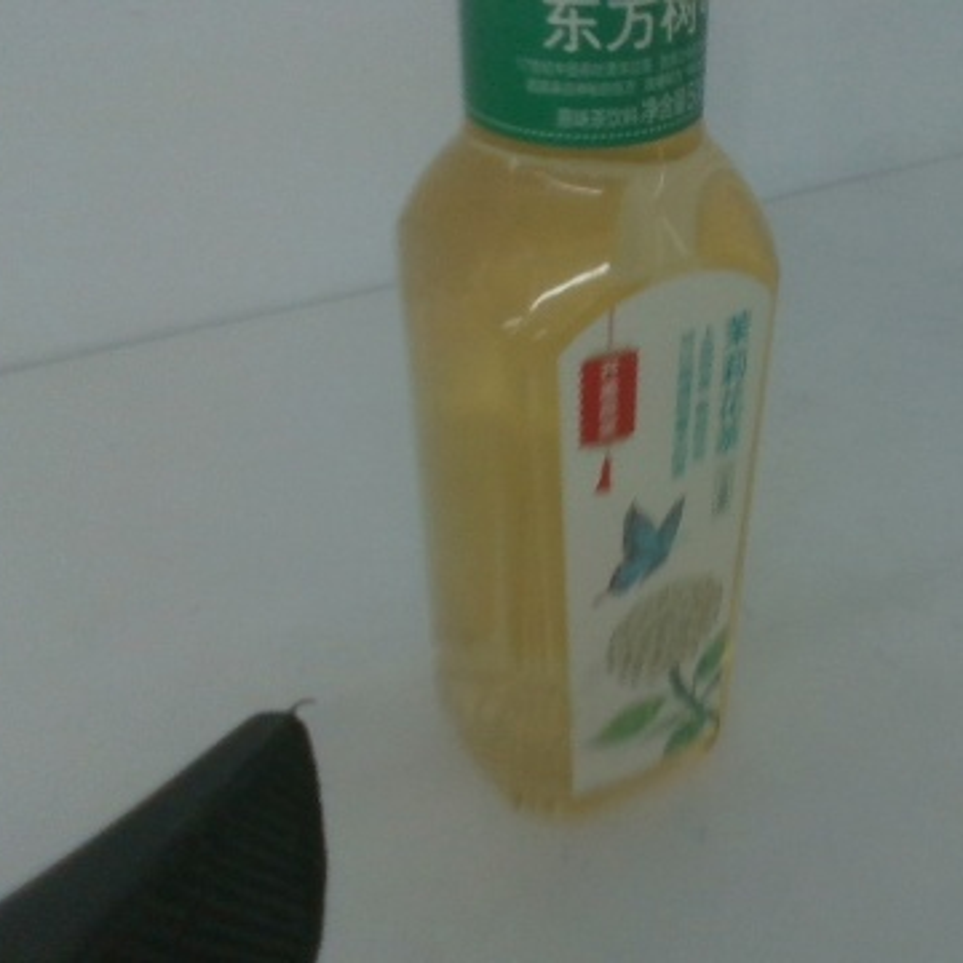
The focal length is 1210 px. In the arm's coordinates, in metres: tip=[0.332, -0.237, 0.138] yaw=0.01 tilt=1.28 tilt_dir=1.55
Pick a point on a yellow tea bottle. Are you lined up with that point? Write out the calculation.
Yellow tea bottle: at (592, 458)
Going straight down, the gripper lands: below the image
Offset right in the image ≈ -0.010 m
Offset up in the image ≈ 0.091 m
Image right, in the arm's axes = (cos(yaw), sin(yaw)) = (cos(0.01), sin(0.01)) = (1.000, 0.010)
Image up, in the arm's axes = (-sin(yaw), cos(yaw)) = (-0.010, 1.000)
Move = offset right · image right + offset up · image up = -0.010 · (1.000, 0.010) + 0.091 · (-0.010, 1.000) = (-0.011, 0.091) m
Target = tip + move = (0.332, -0.237) + (-0.011, 0.091) = (0.321, -0.146) m
Distance to move = √((-0.011)² + 0.091²) = 0.092 m
Lined up (within 0.02 m)? 0.092 ≥ 0.02, so no
